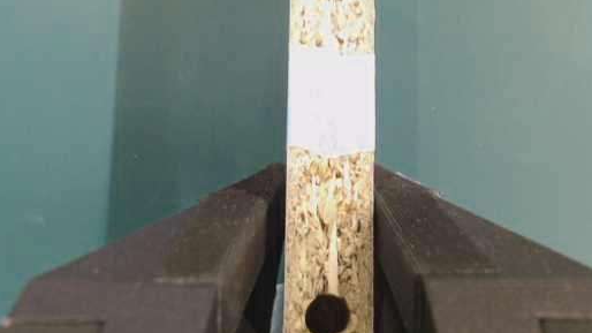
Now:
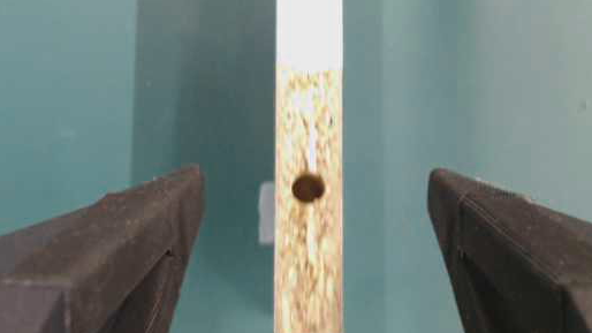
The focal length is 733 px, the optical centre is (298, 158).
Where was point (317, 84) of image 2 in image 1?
[341, 174]
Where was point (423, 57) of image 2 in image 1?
[468, 122]
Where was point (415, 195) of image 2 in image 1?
hidden
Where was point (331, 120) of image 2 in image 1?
[359, 223]
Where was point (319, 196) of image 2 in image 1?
[342, 329]
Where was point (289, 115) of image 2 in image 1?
[303, 216]
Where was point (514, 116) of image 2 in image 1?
[581, 198]
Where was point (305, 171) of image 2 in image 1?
[324, 294]
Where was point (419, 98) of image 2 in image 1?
[464, 173]
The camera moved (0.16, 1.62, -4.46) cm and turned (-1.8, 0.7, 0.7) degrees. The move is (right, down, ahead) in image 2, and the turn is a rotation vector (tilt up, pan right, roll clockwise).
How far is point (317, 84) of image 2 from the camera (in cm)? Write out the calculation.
Same point in image 1: (341, 174)
Lens distortion: small
Without the rotation = (341, 174) rotated by (1.8, -0.7, -0.7) degrees = (332, 150)
Parallax in y = 150 − 84 = 66 px
Pixels from centre = 150 − 158 = -8 px
Depth = (focal length × move down − pixels from centre × move ahead) / parallax = (733 × 1.62 − (-8) × (-4.46)) / 66 = (1187.46 − 35.68) / 66 = 1151.78 / 66 = 17.5 cm
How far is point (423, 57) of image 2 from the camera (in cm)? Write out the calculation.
Same point in image 1: (468, 122)
Lens distortion: small
Without the rotation = (468, 122) rotated by (1.8, -0.7, -0.7) degrees = (458, 97)
Parallax in y = 97 − 57 = 40 px
Pixels from centre = 97 − 158 = -61 px
Depth = (focal length × move down − pixels from centre × move ahead) / parallax = (733 × 1.62 − (-61) × (-4.46)) / 40 = (1187.46 − 272.06) / 40 = 915.4 / 40 = 22.9 cm
